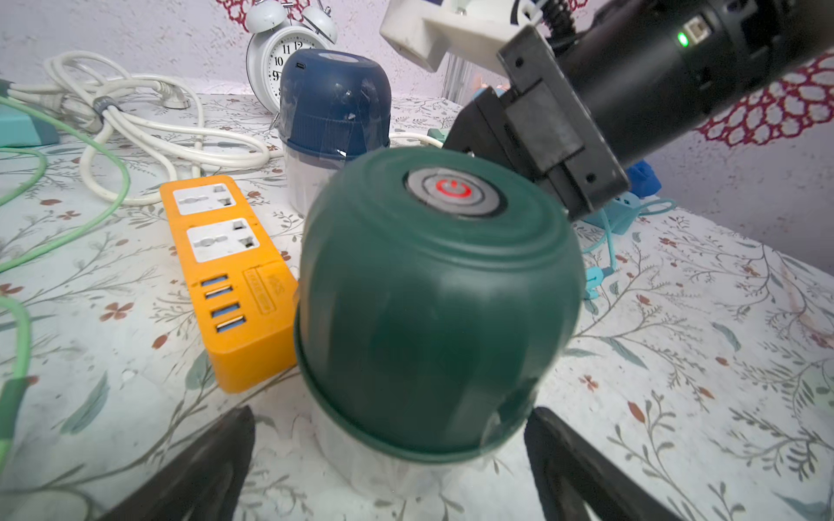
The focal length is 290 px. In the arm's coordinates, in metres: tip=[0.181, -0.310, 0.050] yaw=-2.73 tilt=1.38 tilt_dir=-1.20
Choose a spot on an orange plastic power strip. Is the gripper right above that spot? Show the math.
Orange plastic power strip: at (241, 283)
Spot straight below the gripper: (379, 476)
Error right in the image ≈ -0.077 m
Error up in the image ≈ 0.068 m
Image right, in the arm's axes = (cos(yaw), sin(yaw)) = (cos(-2.73), sin(-2.73)) = (-0.916, -0.400)
Image up, in the arm's axes = (-sin(yaw), cos(yaw)) = (0.400, -0.916)
Move = error right × image right + error up × image up = -0.077 × (-0.916, -0.400) + 0.068 × (0.400, -0.916) = (0.098, -0.031) m
Target = tip + move = (0.181, -0.310) + (0.098, -0.031) = (0.279, -0.341) m
Distance to move = √(0.098² + (-0.031)²) = 0.103 m
Lined up (within 0.02 m)? 0.103 ≥ 0.02, so no
